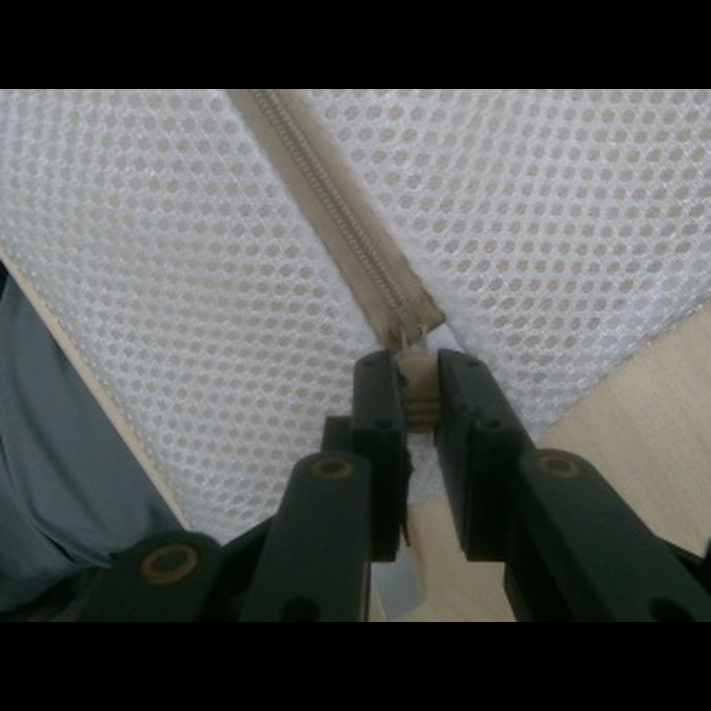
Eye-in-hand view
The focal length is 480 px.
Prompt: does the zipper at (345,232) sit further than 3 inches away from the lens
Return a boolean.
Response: true

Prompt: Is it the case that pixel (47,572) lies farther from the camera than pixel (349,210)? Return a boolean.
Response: true

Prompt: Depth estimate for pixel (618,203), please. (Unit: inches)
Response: Pixel (618,203) sits about 4.5 inches away.

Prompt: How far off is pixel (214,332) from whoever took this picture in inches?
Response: 5.0 inches.

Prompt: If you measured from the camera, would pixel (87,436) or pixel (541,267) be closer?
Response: Pixel (541,267), by the look of it.

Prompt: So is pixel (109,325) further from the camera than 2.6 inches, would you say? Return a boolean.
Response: true

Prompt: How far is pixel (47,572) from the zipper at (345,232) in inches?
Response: roughly 8.2 inches

